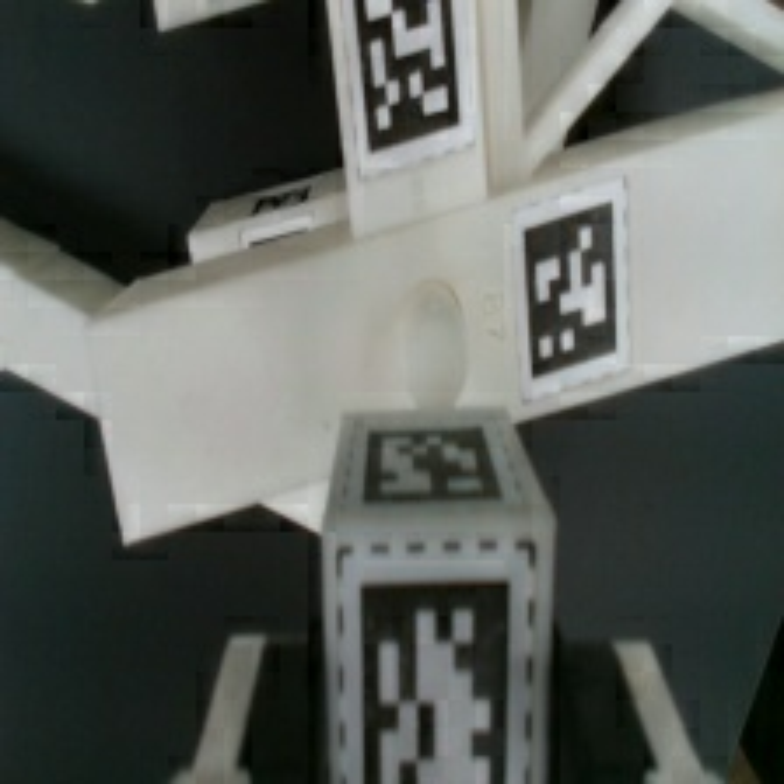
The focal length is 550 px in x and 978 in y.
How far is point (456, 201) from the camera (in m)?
0.123
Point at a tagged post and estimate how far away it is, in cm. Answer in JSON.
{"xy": [439, 561], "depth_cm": 7.2}
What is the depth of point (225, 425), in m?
0.126
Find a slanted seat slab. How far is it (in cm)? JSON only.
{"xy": [246, 369], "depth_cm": 12.5}
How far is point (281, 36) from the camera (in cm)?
20.8
